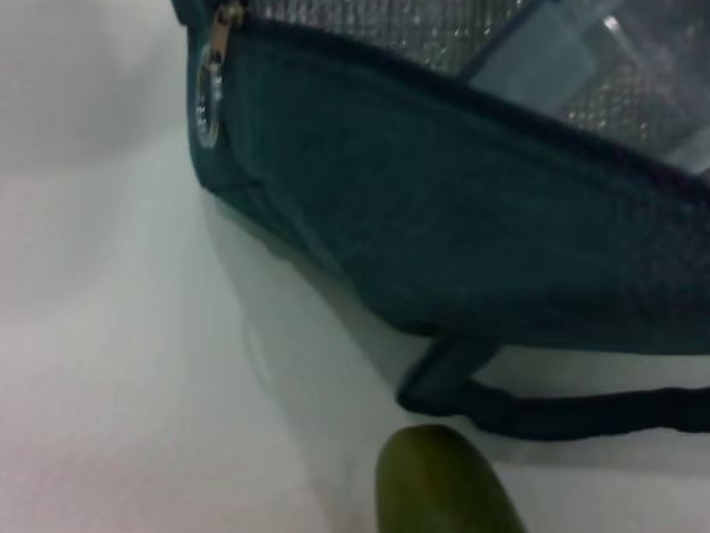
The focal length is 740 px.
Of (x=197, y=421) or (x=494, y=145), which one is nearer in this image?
(x=494, y=145)

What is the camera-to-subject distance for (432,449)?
0.695 feet

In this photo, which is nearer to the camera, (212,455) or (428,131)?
(428,131)

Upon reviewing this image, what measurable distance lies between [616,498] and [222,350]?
0.151 m

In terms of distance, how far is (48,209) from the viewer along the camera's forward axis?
0.929 feet

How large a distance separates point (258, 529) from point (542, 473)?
101 millimetres

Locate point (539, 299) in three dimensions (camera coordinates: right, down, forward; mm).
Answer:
(41, 7, 165)

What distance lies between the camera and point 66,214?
11.15 inches

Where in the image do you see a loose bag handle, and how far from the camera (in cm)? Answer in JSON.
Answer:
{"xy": [561, 410], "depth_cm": 25.8}

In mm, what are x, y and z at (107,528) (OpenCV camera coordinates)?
(-79, 84, 240)

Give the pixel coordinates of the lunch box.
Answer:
(610,51)

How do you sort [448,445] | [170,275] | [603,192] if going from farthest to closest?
1. [170,275]
2. [448,445]
3. [603,192]

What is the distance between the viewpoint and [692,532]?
0.865 ft

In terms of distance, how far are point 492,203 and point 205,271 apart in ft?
0.477

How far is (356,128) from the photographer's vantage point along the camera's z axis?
17.3 cm

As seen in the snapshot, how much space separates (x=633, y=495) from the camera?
26.7 centimetres

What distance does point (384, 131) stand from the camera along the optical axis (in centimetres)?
16.9

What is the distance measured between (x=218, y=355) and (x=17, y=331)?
0.069 m

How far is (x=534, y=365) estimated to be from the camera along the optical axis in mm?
277
